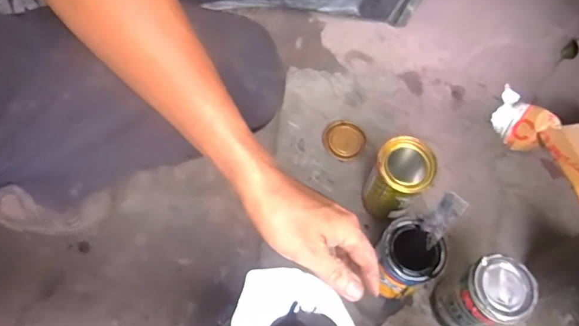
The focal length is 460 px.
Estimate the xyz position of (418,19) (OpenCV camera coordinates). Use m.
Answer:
(0.231, -0.257, 0.814)

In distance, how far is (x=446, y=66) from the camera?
77.1 cm

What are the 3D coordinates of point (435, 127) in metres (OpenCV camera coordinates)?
(0.233, -0.056, 0.725)

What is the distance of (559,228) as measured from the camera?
0.64 meters

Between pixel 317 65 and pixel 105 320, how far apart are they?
1.628 feet

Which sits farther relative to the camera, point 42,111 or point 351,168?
point 351,168

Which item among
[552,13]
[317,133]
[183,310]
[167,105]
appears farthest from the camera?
[552,13]

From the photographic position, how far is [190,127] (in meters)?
0.38

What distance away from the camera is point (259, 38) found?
1.502 ft

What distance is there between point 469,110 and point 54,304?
674 mm

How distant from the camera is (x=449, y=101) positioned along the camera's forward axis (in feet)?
2.46

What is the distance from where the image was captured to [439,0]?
84.4 centimetres

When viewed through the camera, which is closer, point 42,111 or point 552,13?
point 42,111

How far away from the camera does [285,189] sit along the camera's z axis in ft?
1.25

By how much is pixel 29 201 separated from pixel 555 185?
0.74 meters

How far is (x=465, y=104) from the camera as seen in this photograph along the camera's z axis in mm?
745

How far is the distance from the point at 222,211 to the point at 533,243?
43.8cm

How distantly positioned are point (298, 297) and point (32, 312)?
38.6cm

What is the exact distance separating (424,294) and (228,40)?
1.371 ft

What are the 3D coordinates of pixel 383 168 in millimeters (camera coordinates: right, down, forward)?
(114, 7, 550)

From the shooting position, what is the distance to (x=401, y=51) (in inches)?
30.83

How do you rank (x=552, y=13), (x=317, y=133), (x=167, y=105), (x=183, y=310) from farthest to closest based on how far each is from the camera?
(x=552, y=13) > (x=317, y=133) > (x=183, y=310) > (x=167, y=105)
